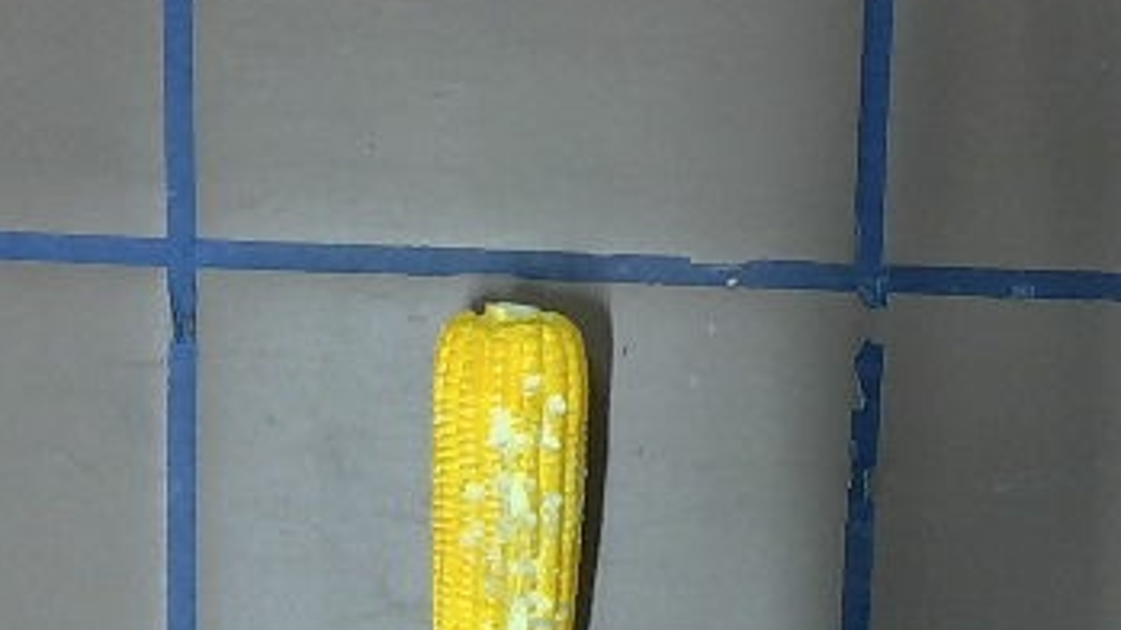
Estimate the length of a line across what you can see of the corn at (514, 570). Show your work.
Real size ≈ 4.6 cm
Endpoints: (435, 568), (576, 572)
Apparent size = √((576 - 435)² + (572 - 568)²) = 141 px
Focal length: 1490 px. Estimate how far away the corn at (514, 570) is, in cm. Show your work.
Depth = focal length × real size / apparent size = 1490 × 4.6 / 141 = 48.6 cm
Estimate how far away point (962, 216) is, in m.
0.51
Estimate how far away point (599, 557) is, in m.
0.53
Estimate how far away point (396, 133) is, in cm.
51.2
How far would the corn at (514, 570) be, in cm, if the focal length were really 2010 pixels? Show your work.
Depth = focal length × real size / apparent size = 2010 × 4.6 / 141 = 65.6 cm
